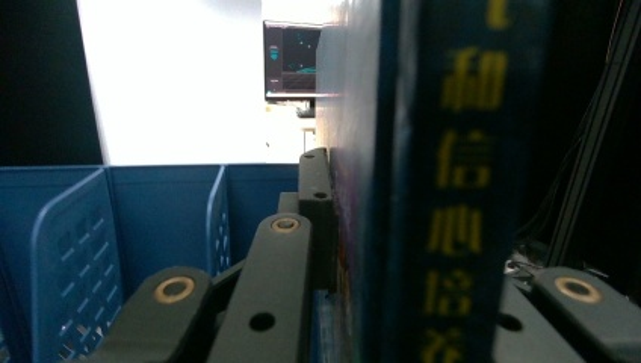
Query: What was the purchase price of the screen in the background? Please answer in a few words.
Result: Cannot be determined from the photo.
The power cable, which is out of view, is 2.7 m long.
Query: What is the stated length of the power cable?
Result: The power cable is stated to be 2.7 m long.
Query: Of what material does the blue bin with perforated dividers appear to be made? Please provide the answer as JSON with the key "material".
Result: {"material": "plastic"}
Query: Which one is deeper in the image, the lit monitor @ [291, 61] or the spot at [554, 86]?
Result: The lit monitor @ [291, 61].
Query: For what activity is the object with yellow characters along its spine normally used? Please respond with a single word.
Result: Reading
